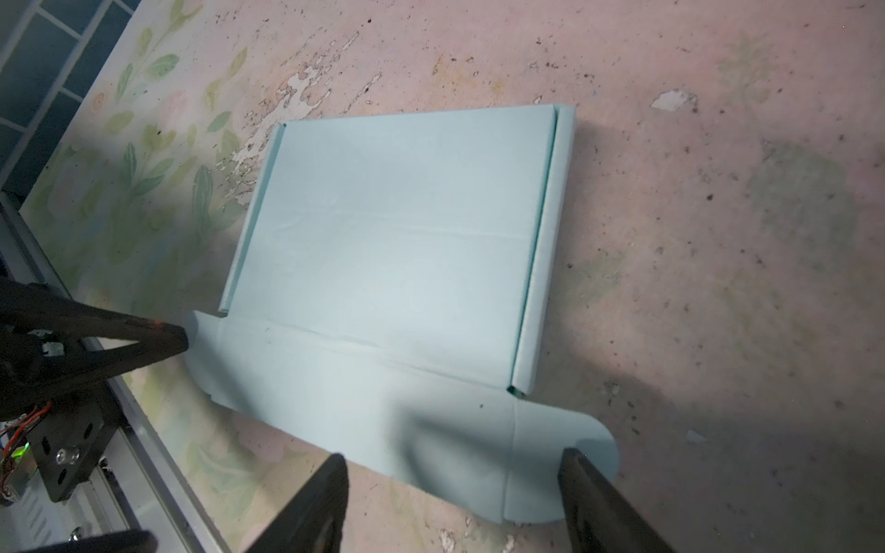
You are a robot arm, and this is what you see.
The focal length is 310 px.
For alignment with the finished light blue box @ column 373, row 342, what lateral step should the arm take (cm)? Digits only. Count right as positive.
-2.9
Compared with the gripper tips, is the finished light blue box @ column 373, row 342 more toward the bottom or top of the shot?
top
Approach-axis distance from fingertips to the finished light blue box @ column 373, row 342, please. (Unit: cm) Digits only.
4.0
